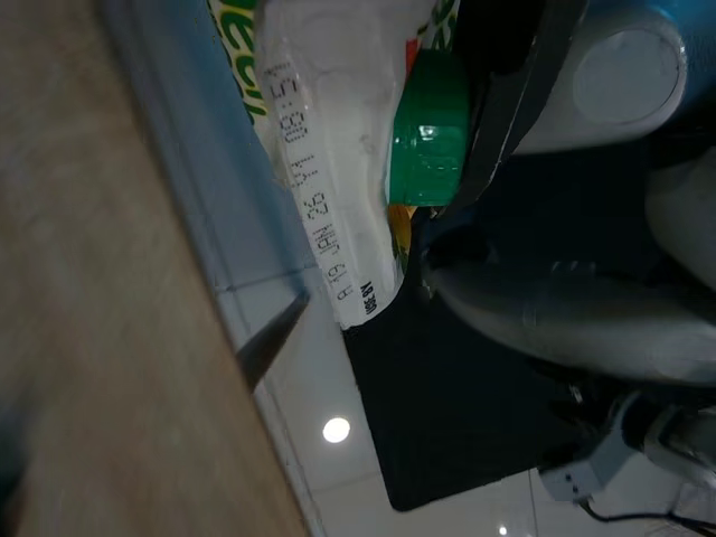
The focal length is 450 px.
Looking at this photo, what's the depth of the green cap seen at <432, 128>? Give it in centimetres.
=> 7.1 cm.
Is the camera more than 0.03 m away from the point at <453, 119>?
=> yep
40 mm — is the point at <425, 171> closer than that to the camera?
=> nope
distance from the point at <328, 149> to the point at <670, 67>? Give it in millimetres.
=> roughly 260 mm
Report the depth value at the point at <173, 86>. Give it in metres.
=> I'd estimate 0.863 m.
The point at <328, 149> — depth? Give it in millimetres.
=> About 68 mm from the camera.
